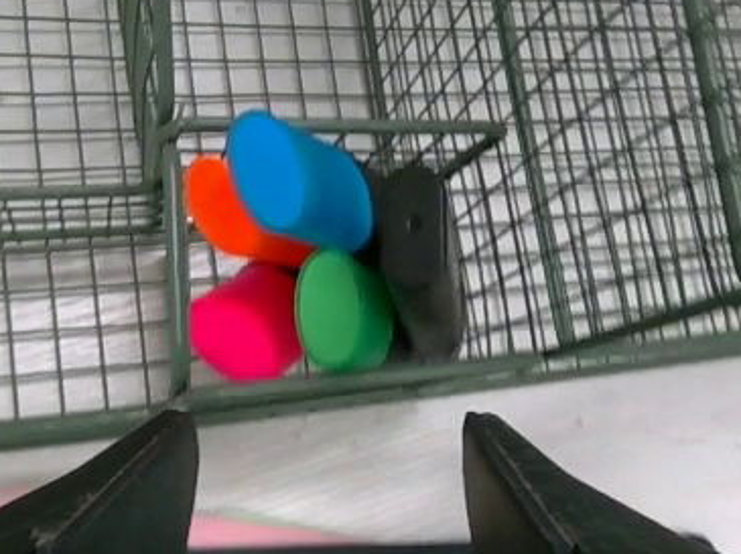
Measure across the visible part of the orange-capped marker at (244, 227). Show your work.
True span ~ 2.8 cm
Edges: (187, 169), (282, 267)
Span in pixels = sqrt((282 - 187)**2 + (267 - 169)**2) = 136 px
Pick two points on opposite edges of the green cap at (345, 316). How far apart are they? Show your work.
True span ~ 2.3 cm
Edges: (345, 254), (345, 370)
Span in pixels = 370 - 254 = 116 px
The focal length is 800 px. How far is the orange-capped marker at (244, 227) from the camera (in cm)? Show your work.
Distance from the camera = focal length * true span / span in pixels = 800 * 2.8 / 136 = 16.5 cm
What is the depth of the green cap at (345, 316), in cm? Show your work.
Distance from the camera = focal length * true span / span in pixels = 800 * 2.3 / 116 = 15.9 cm
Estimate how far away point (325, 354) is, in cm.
15.8
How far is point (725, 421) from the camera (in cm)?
29.4
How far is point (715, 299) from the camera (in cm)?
13.4
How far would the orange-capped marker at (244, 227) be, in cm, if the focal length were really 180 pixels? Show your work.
Distance from the camera = focal length * true span / span in pixels = 180 * 2.8 / 136 = 3.7 cm
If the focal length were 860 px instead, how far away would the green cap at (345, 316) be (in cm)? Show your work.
Distance from the camera = focal length * true span / span in pixels = 860 * 2.3 / 116 = 17.1 cm
